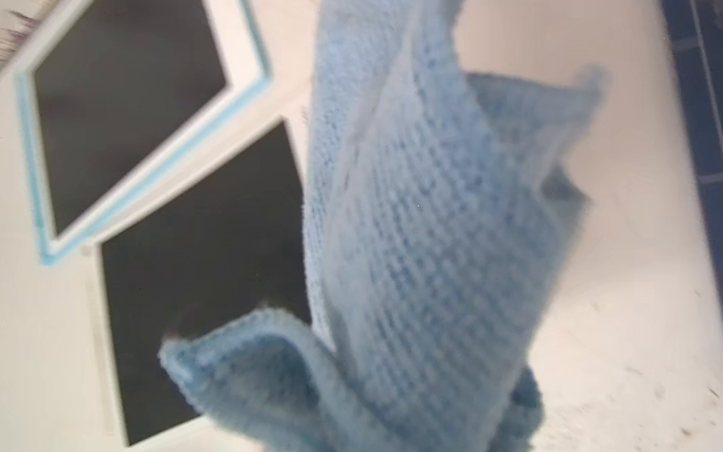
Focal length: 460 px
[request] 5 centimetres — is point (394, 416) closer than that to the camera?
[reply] nope
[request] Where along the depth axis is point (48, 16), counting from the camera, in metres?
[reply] approximately 0.477 metres
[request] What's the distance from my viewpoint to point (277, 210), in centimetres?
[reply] approximately 28.0 centimetres
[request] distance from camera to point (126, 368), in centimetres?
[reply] approximately 35.8 centimetres
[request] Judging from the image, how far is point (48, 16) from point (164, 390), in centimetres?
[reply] approximately 38.5 centimetres
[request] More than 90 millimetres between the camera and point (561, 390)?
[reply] yep
